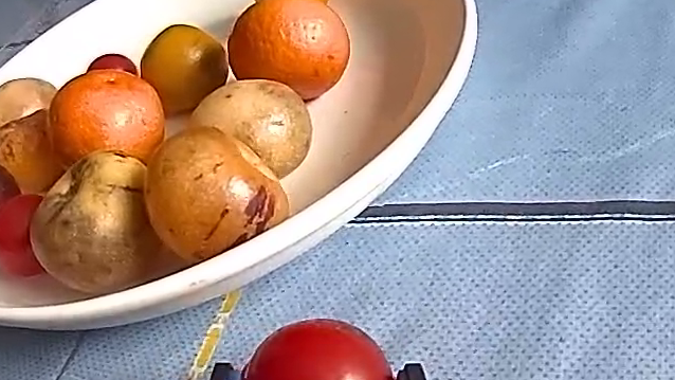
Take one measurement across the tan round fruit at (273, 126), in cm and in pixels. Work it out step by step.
Real size ~ 3.8 cm
Endpoints: (214, 90), (309, 148)
Size in the image = sqrt((309 - 214)**2 + (148 - 90)**2) = 111 px
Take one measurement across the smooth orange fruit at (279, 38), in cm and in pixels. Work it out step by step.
Real size ~ 4.4 cm
Endpoints: (234, 24), (347, 60)
Size in the image = sqrt((347 - 234)**2 + (60 - 24)**2) = 119 px
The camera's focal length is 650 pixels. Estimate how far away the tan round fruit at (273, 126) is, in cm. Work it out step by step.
Distance from the camera = focal length * real size / size in the image = 650 * 3.8 / 111 = 22.3 cm
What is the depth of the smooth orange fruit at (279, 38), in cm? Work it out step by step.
Distance from the camera = focal length * real size / size in the image = 650 * 4.4 / 119 = 24.0 cm
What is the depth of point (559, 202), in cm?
19.4
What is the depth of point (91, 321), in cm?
17.0
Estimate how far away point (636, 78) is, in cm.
22.3
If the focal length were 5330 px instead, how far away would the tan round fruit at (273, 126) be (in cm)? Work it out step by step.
Distance from the camera = focal length * real size / size in the image = 5330 * 3.8 / 111 = 182.5 cm
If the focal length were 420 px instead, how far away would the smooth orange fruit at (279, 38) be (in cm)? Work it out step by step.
Distance from the camera = focal length * real size / size in the image = 420 * 4.4 / 119 = 15.5 cm
